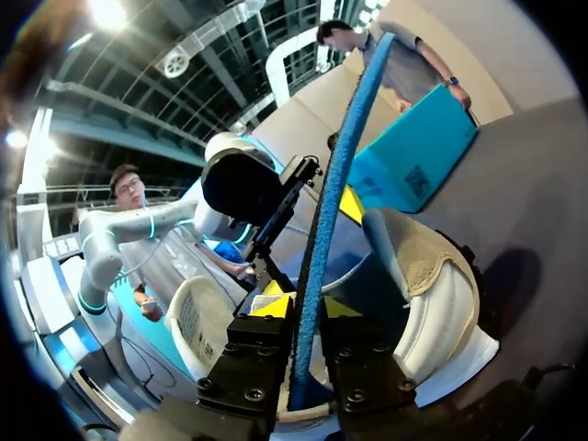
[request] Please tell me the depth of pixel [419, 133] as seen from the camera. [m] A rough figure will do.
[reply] 0.28 m
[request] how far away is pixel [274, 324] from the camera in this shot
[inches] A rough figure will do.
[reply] 3 in
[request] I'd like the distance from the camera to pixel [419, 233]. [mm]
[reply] 79 mm
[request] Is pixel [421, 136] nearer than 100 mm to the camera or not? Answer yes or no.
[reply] No
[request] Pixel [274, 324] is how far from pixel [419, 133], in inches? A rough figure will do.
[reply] 14 in
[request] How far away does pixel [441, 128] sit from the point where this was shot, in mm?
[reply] 280 mm
